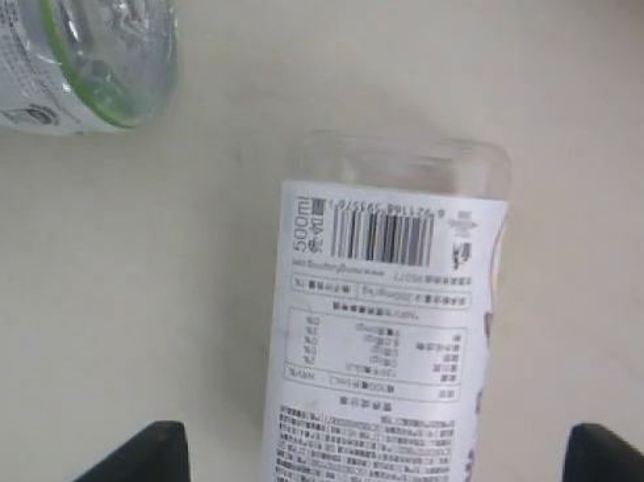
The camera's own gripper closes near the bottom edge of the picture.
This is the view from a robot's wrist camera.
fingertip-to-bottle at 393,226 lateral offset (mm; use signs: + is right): +3
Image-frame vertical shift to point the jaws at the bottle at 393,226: up
